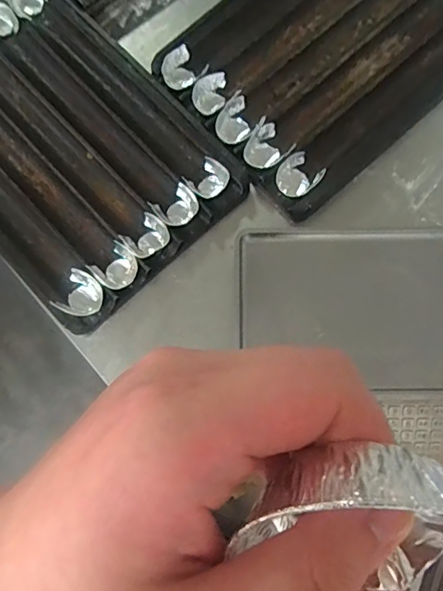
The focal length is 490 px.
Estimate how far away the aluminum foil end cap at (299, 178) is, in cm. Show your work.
Edge pixels: (305, 155), (278, 191)
True size ≈ 7.7 cm
Size in pixels = √((305 - 278)² + (191 - 155)²) = 45 px
Depth = focal length × true size / size in pixels = 490 × 7.7 / 45 = 83.8 cm
